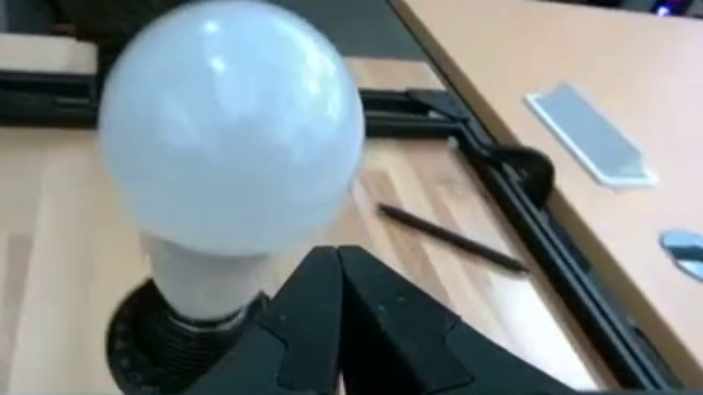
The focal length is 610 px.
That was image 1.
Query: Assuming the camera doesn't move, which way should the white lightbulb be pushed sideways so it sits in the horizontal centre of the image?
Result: right
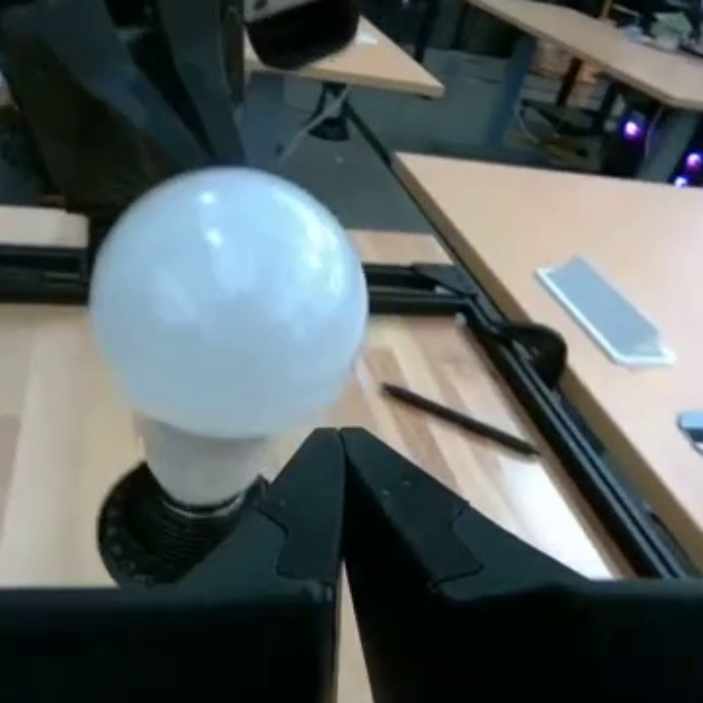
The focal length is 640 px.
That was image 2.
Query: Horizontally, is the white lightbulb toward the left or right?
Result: left
